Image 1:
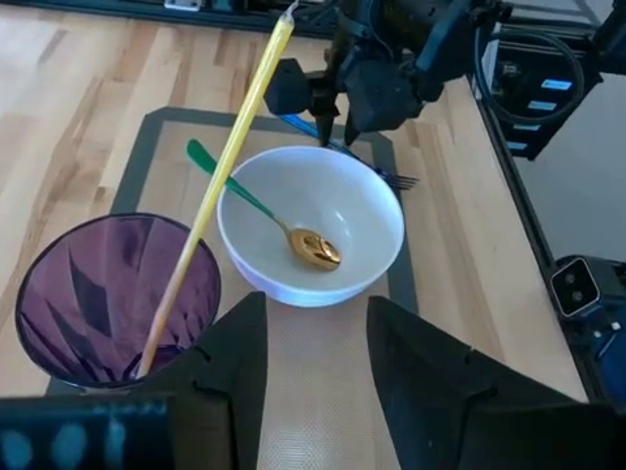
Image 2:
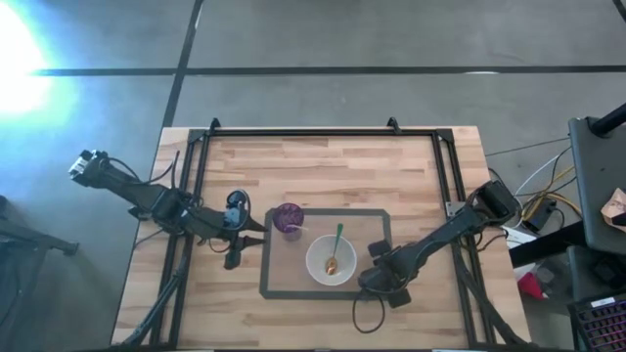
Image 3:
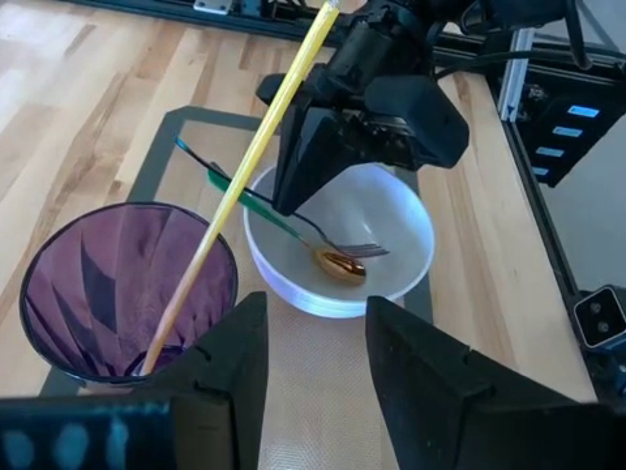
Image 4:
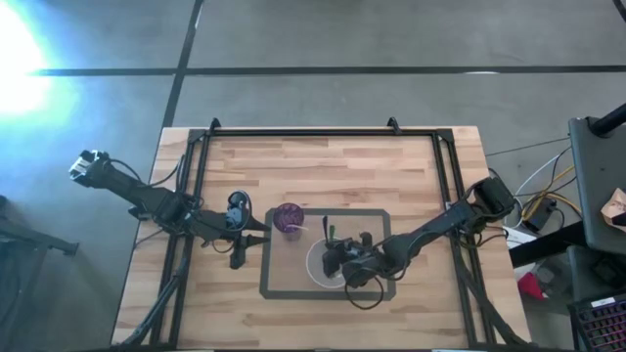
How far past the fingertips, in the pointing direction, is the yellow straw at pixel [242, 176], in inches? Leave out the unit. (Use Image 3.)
3.2
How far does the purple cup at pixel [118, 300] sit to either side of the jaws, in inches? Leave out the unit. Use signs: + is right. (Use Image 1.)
-4.7
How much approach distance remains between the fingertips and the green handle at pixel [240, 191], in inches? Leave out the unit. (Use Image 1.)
10.6
